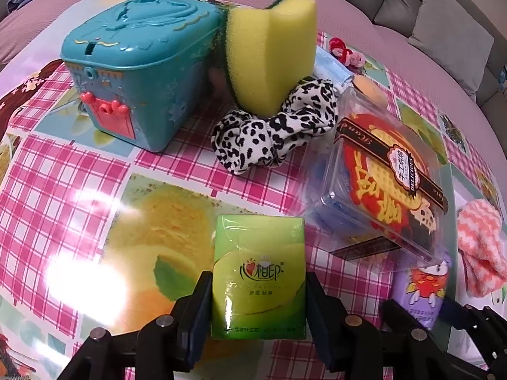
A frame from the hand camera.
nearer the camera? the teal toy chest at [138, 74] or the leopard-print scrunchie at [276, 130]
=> the teal toy chest
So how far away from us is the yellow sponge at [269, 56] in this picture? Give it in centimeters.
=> ~10.1 centimeters
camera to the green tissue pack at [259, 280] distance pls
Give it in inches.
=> ~4.2 inches
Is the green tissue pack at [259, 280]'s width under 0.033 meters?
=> no
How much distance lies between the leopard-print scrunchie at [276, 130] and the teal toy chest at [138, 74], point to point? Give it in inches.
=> ~3.0 inches
